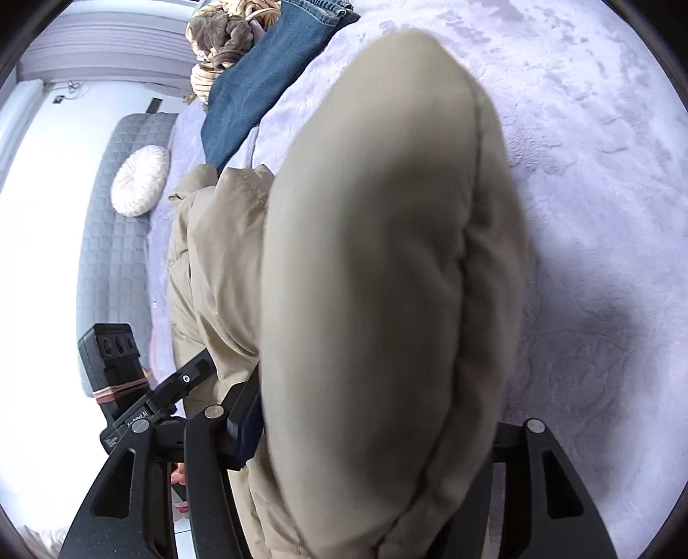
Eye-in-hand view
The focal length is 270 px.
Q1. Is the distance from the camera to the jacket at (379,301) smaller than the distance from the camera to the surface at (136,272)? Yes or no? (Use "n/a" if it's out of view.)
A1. Yes

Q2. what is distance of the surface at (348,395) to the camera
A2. Approximately 5.2 centimetres

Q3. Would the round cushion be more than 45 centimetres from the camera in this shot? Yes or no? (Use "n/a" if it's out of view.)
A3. Yes

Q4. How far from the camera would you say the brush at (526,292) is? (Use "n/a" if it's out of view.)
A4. n/a

